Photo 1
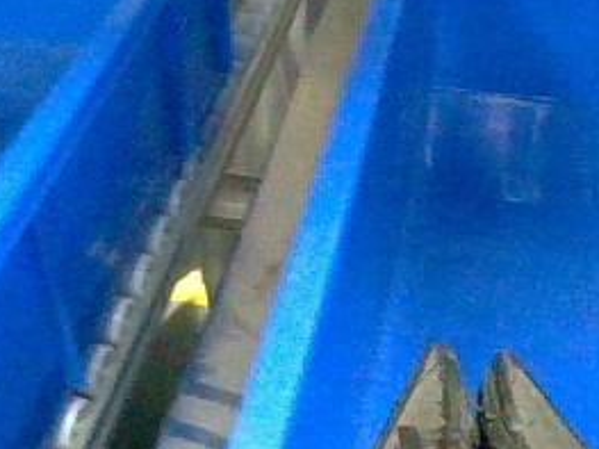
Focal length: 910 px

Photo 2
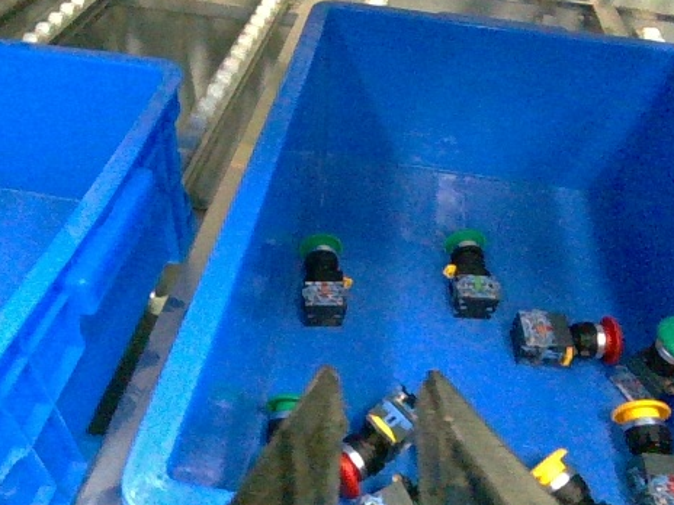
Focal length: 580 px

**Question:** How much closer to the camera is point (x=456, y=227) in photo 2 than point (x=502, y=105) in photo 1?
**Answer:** 0.117m.

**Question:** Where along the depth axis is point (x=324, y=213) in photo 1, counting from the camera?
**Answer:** Roughly 0.407m.

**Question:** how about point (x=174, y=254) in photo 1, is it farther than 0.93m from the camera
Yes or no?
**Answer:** No.

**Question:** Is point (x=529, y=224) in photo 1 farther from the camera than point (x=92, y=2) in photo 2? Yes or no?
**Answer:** No.

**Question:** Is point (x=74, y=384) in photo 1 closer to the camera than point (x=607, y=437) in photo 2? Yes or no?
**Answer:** No.

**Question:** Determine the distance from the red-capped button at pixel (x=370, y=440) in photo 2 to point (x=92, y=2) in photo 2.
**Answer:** Roughly 0.832m.

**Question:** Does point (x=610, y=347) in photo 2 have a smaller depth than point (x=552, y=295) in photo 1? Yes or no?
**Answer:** Yes.

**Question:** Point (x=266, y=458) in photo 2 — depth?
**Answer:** Roughly 0.074m.

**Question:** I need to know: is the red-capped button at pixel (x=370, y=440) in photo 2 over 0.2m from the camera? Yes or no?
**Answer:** Yes.

